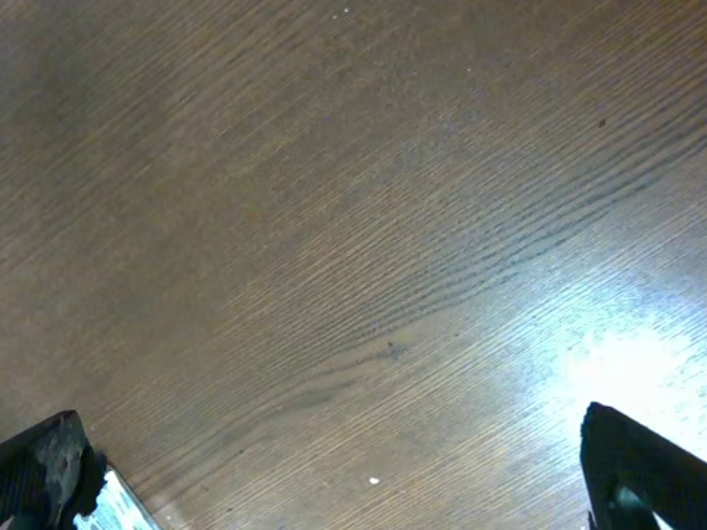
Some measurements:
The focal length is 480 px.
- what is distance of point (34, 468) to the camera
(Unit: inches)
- Around 2.7 in
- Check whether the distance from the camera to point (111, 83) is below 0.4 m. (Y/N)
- Y
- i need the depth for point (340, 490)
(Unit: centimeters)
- Around 29.6 cm
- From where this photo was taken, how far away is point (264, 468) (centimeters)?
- Around 29.2 cm
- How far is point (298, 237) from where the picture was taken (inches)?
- Around 10.5 in
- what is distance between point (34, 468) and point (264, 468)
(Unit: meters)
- Around 0.242 m
